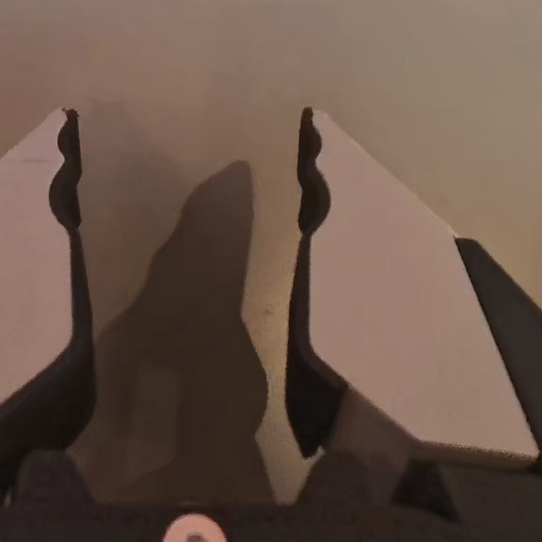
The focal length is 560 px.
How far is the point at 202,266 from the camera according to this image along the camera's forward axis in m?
0.167

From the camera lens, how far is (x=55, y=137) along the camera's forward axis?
4.28 inches

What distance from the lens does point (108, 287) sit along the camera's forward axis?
0.159 meters

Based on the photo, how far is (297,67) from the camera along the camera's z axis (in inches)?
7.44

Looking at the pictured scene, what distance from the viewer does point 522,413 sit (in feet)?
0.247

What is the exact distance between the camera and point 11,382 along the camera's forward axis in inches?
2.68
